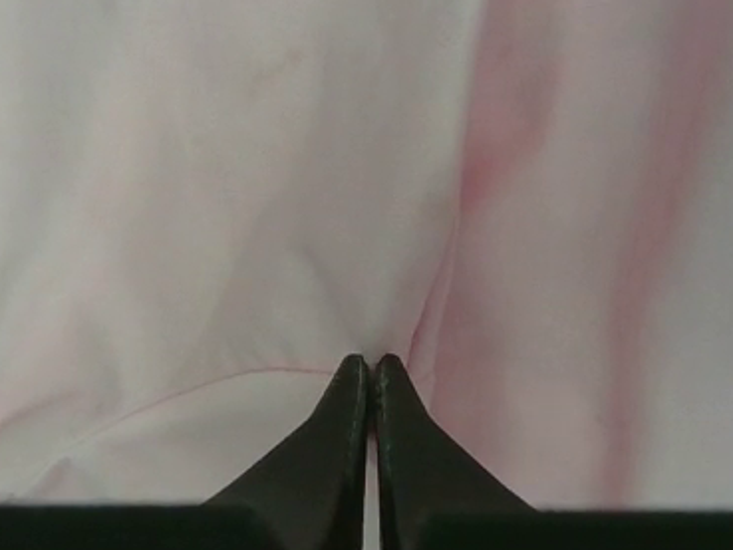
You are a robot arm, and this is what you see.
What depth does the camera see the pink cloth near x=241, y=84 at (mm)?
I'd estimate 187 millimetres.
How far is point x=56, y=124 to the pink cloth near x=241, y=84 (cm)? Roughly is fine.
Around 6 centimetres.
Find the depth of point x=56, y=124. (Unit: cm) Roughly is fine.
The depth is 21 centimetres.
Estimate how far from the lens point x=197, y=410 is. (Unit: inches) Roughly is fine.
Looks like 9 inches.
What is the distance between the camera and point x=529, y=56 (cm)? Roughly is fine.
It's 16 centimetres away.
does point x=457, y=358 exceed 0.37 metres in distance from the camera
No
